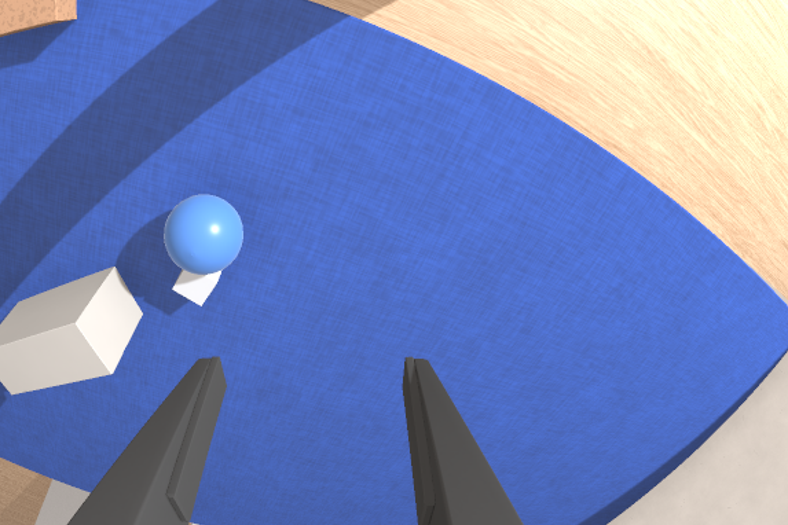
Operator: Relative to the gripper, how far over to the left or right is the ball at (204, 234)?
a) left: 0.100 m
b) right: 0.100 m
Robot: a
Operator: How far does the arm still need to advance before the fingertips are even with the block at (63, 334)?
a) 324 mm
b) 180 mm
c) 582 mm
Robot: b
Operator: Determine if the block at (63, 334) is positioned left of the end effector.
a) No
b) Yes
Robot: b
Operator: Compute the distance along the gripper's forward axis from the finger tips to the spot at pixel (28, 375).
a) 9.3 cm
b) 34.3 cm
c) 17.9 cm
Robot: c
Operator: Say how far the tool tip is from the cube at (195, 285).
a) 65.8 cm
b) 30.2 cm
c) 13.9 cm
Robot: b
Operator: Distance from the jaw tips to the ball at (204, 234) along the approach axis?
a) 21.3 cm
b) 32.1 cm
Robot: a
